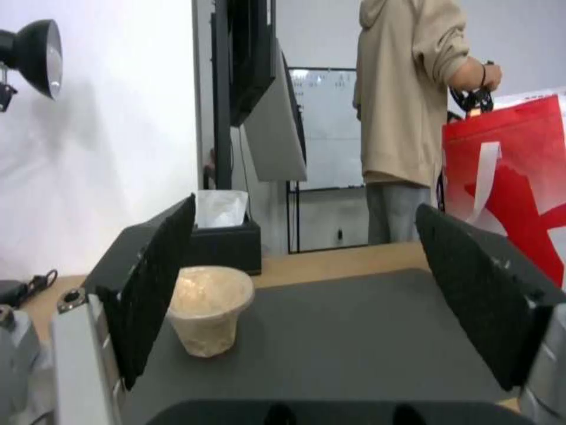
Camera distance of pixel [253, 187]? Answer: ~308.0 cm.
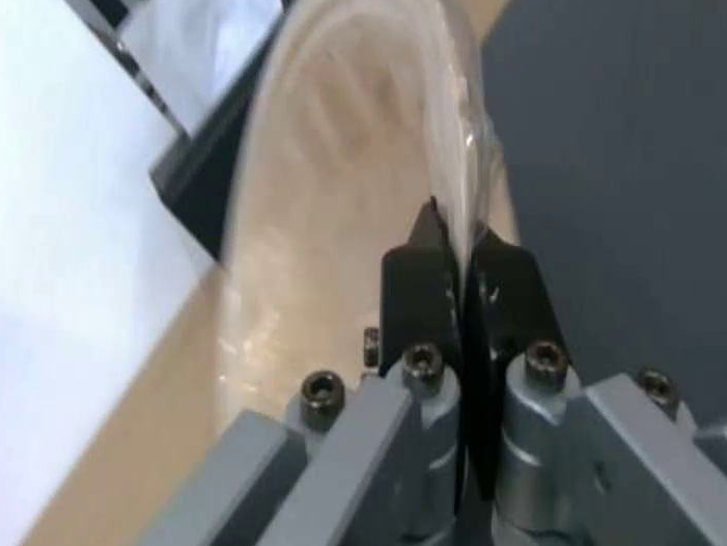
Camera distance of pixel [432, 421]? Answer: ~9.1 cm.
